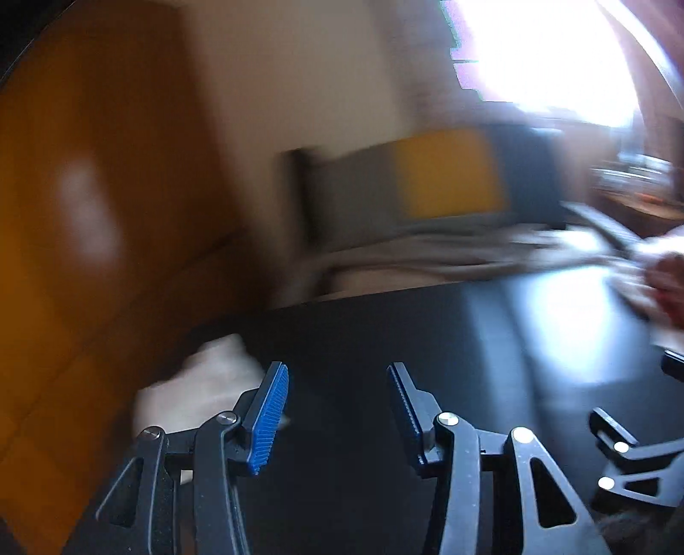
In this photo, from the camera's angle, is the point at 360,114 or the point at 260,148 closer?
the point at 360,114

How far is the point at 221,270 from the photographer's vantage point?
1116mm

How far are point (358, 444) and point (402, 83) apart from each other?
1355 mm

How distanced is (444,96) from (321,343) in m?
1.098

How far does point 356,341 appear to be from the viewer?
51.4cm

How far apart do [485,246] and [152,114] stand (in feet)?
4.871

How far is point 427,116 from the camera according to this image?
0.907 metres

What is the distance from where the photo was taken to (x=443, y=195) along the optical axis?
0.925 meters

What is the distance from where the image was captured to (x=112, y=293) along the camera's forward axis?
64.1 centimetres

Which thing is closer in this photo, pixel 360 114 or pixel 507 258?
pixel 507 258

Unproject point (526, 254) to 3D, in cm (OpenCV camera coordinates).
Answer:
(61.5, -14.8, 68.2)

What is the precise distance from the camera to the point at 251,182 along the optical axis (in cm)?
135.1

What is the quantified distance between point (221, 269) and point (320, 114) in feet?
2.945

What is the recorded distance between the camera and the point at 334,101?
102.1cm

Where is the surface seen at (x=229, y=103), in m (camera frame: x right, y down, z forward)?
(-0.605, -1.122, 1.109)

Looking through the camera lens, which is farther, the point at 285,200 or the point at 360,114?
the point at 285,200

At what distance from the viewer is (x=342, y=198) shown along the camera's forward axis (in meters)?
1.093
